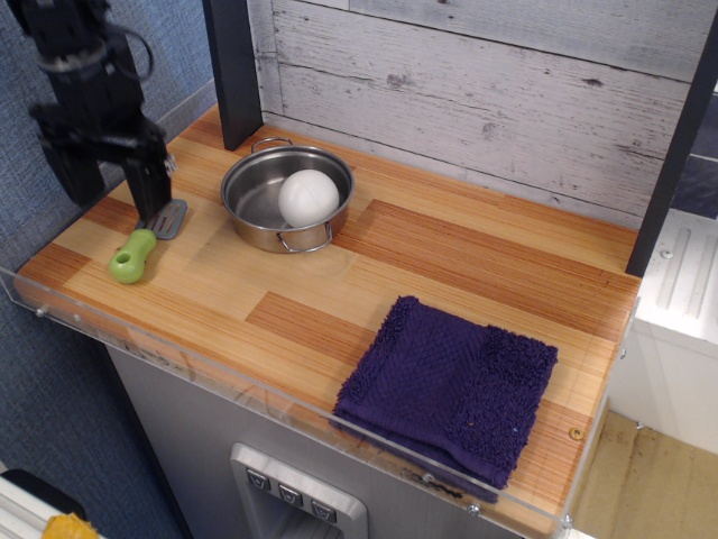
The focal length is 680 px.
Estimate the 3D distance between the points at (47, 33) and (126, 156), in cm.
8.3
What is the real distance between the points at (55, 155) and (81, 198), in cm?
3.7
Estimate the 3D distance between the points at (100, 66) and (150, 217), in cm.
9.7
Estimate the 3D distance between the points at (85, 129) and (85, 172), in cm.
5.6
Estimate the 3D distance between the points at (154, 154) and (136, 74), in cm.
5.3
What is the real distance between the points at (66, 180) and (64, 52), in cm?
9.7
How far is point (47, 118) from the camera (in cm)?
42.7
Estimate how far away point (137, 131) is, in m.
0.409
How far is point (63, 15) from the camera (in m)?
0.370
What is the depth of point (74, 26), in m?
0.374
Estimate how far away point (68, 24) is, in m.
0.373
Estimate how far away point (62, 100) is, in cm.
40.7
